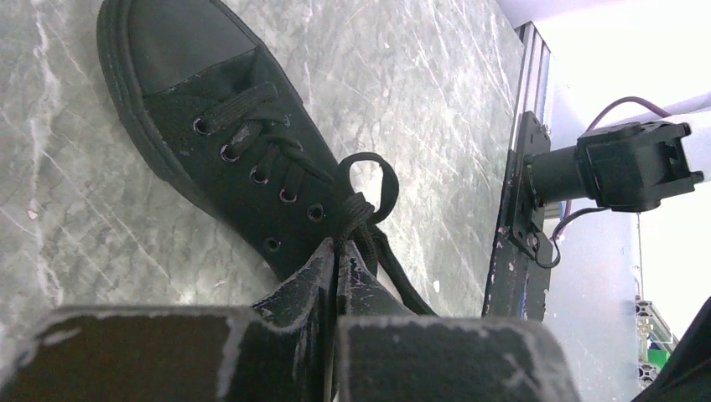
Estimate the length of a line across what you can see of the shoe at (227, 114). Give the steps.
True size ≈ 8.3 cm
Edge pixels: (152, 170), (284, 74)
Size in pixels = √((284 - 152)² + (170 - 74)²) = 163 px
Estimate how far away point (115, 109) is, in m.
0.176
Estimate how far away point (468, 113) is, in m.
0.398
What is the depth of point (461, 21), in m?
0.426
